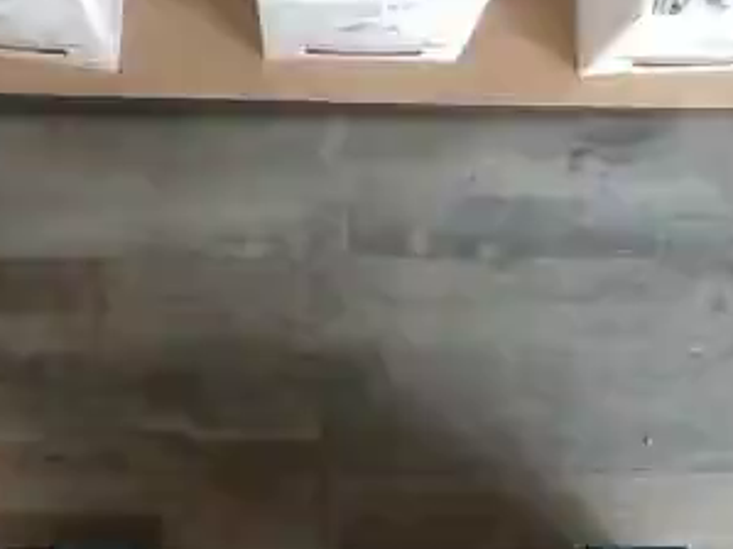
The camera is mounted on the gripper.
Give me the range from the camera to the surface at [302, 265]. In millimeters, please. Roughly is fine. Number only. 989
how far is it the surface at [444, 493] to the surface at [626, 251]
In millimeters, please. Roughly is fine. Number only. 202
Distance, the surface at [197, 400] to the surface at [670, 513]? In millimeters, please. Roughly is fine. Number only. 326
